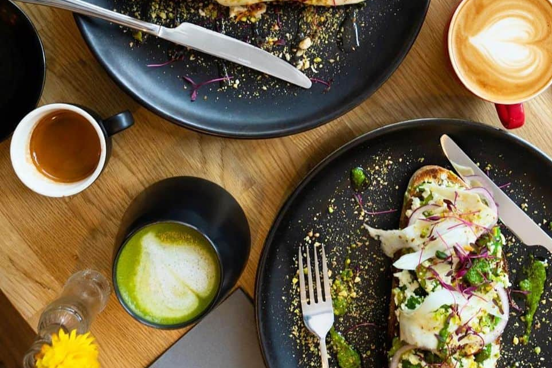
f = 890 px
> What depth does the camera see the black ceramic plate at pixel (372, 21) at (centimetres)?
65.7
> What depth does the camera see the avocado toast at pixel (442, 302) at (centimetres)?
63.5
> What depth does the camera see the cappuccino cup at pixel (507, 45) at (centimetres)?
64.9
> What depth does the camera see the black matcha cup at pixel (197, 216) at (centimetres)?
59.0
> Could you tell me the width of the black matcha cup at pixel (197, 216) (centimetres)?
8.5
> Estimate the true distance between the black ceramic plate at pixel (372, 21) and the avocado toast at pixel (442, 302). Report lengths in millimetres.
210
